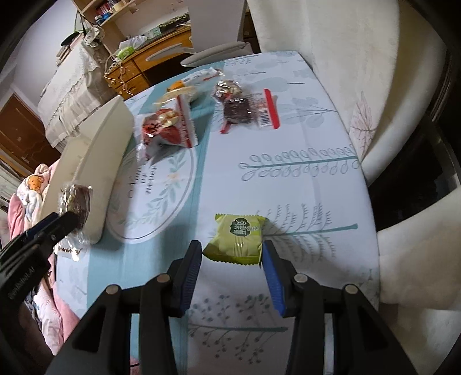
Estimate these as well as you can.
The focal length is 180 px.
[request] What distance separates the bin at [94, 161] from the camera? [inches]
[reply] 9.1 inches.
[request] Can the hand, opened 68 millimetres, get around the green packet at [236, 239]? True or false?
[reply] True.
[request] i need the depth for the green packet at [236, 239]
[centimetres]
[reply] 12.4 centimetres.
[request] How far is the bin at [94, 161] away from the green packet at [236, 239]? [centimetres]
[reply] 27.7 centimetres.
